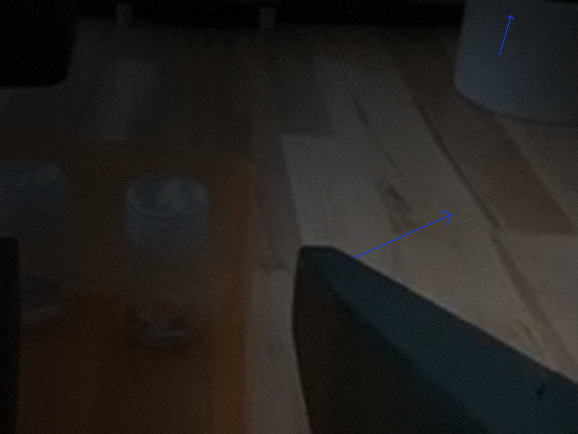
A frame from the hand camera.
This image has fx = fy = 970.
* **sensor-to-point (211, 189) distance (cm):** 39
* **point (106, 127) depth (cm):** 56
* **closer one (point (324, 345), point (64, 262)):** point (324, 345)
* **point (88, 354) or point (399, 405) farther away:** point (88, 354)
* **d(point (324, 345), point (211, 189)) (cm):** 29
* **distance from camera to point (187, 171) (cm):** 40
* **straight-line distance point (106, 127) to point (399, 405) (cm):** 50
